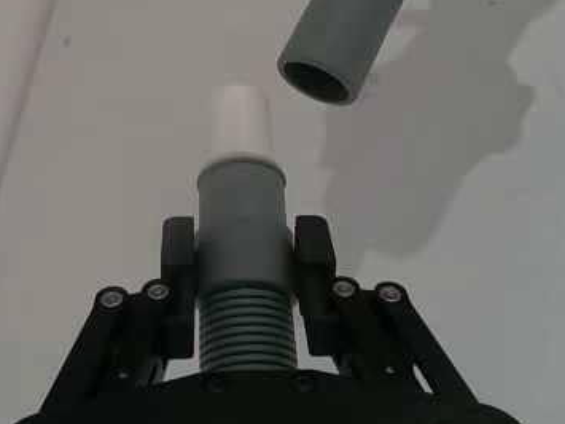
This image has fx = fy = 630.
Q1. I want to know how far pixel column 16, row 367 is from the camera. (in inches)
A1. 15.0 in

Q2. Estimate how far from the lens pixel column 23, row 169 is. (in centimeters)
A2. 44.4 cm

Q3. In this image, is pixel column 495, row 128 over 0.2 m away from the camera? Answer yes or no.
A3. yes

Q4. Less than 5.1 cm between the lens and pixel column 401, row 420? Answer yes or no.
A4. no

